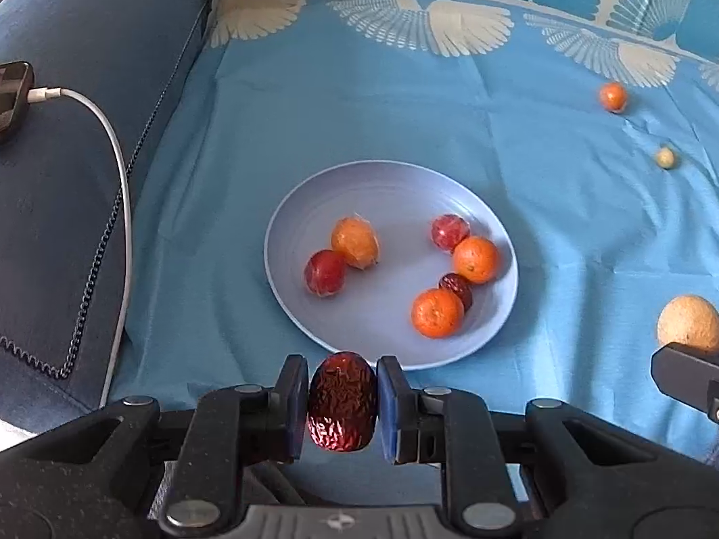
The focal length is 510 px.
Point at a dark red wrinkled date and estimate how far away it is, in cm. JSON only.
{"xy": [341, 401], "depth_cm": 12.8}
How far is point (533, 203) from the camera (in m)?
0.46
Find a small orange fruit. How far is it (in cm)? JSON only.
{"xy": [613, 97], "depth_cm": 54.5}
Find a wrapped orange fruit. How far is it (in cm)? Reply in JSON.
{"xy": [356, 242], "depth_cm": 38.0}
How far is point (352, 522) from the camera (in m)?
0.06
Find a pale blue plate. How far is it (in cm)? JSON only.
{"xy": [292, 227], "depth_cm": 40.0}
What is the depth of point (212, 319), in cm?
35.2
